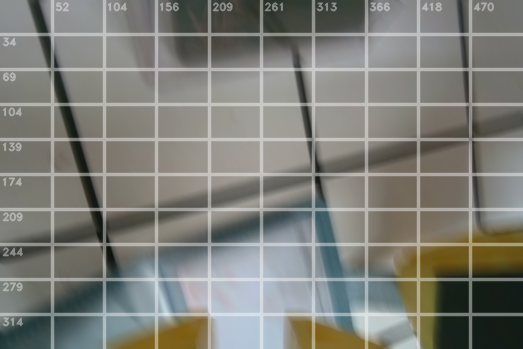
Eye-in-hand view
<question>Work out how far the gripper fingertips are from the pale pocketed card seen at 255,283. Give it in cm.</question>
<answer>5.8 centimetres</answer>
